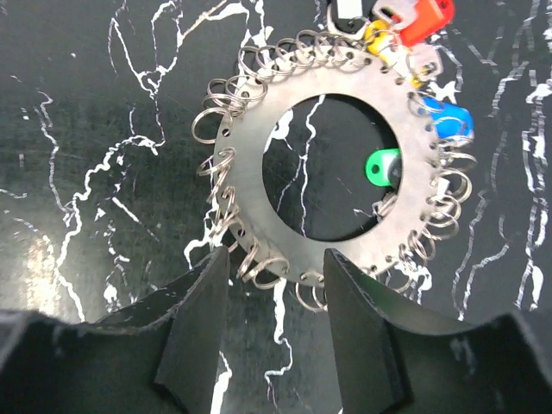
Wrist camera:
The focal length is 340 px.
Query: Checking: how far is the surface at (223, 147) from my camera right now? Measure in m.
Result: roughly 0.183 m
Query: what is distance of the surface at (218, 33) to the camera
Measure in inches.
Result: roughly 7.1 in
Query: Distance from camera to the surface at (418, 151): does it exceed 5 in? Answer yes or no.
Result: yes
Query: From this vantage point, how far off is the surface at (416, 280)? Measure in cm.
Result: roughly 22.4 cm
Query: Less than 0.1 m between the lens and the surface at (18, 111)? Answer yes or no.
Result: no
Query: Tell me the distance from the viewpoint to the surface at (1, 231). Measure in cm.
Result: roughly 16.2 cm
